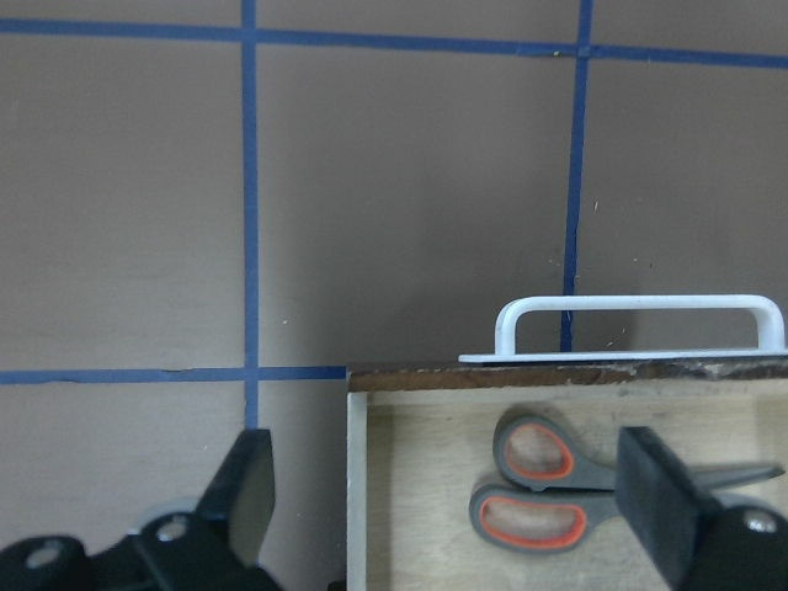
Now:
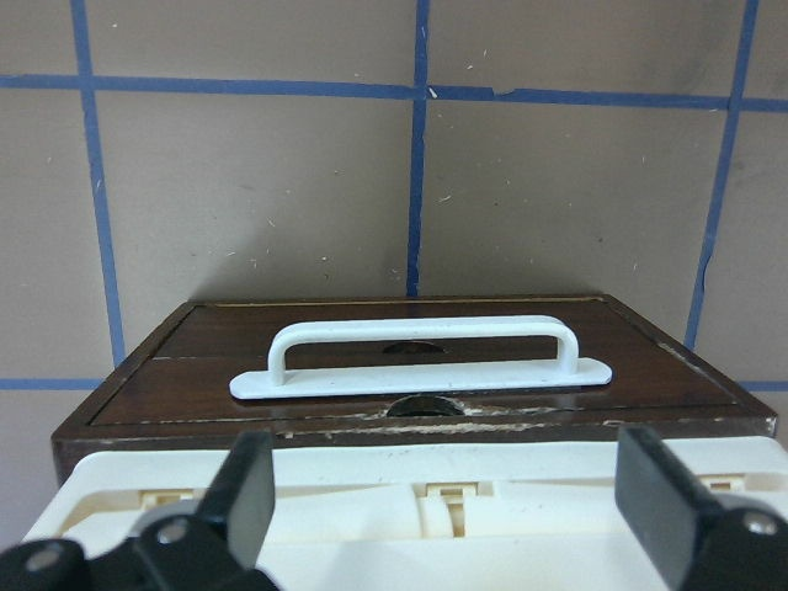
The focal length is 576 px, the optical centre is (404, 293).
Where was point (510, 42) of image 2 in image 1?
[644, 320]
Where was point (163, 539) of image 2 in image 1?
on the gripper
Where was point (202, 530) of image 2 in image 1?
on the gripper
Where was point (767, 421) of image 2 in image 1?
out of view
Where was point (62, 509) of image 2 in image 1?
out of view
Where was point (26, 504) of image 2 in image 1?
out of view
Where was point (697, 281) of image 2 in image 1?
out of view
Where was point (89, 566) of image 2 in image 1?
on the gripper
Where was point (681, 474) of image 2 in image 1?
on the gripper
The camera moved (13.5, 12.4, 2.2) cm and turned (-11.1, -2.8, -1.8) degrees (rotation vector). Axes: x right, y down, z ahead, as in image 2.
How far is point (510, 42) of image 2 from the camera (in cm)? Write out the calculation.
In image 1: (644, 320)
Lens distortion: small
Without the rotation = (644, 320) rotated by (11.1, 2.8, 1.8) degrees = (681, 215)
Parallax in y = 215 - 42 = 173 px
Pixels from centre = 215 - 293 = -78 px
Depth = (focal length × move down - pixels from centre × move ahead) / parallax = (576 × 12.4 - (-78) × 2.2) / 173 = (7142.4 - (-171.6)) / 173 = 7314 / 173 = 42.3 cm
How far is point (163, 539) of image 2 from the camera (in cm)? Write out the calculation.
In image 1: it moves with the camera, so can't triangulate
Depth ≈ 9.5 cm
